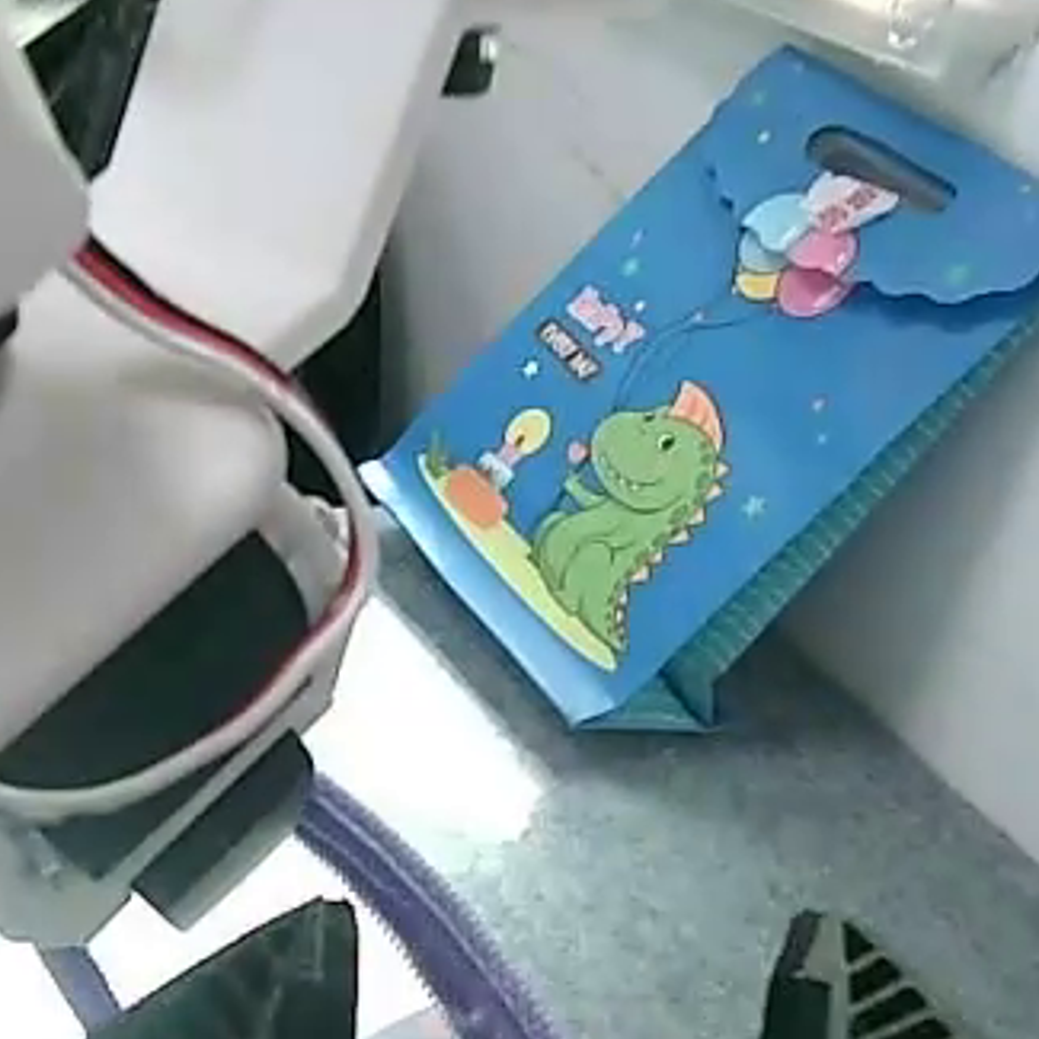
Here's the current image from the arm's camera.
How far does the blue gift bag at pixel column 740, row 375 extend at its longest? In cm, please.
24.6 cm

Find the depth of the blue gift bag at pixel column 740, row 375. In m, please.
0.531 m

